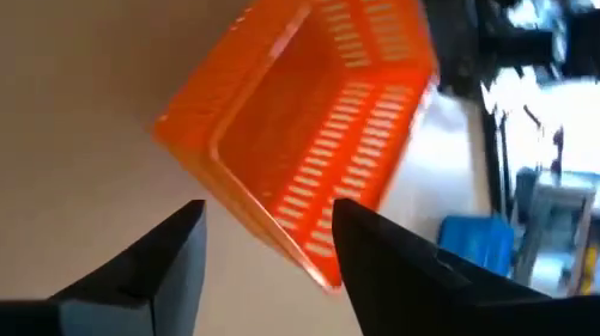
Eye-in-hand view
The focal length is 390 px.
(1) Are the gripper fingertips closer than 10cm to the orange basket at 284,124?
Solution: no
